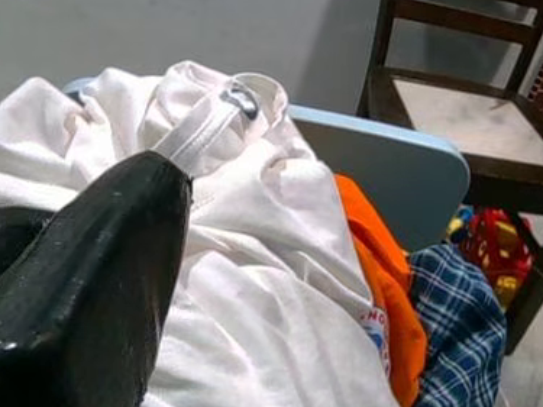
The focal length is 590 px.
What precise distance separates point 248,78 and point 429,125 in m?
0.666

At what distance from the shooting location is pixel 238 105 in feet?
1.136

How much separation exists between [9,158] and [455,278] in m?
0.280

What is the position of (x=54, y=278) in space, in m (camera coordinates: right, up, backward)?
(-0.023, -0.008, -0.067)

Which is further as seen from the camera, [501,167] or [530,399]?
[530,399]

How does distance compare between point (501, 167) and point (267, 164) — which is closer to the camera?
point (267, 164)

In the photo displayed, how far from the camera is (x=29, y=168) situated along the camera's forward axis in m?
0.320

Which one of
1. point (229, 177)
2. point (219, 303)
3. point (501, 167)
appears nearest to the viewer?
point (219, 303)

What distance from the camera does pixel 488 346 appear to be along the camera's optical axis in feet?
1.252

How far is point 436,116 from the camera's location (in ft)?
3.394

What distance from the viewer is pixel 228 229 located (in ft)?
0.941

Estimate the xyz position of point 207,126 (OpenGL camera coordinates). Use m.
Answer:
(-0.035, 0.042, -0.323)

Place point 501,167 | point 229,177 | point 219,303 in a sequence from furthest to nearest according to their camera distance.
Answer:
1. point 501,167
2. point 229,177
3. point 219,303

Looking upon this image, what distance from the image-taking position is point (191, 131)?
1.041ft

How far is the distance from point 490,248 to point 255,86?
3.142ft

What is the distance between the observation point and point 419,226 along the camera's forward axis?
0.555m

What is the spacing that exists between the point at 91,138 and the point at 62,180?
3.8cm

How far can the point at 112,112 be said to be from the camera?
0.365 metres

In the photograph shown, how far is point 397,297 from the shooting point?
37.6 centimetres

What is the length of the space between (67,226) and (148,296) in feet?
0.051

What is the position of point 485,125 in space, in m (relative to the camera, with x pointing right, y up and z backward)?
(0.396, 0.145, -1.049)

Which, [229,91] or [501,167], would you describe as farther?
[501,167]

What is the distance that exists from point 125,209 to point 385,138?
0.455 meters
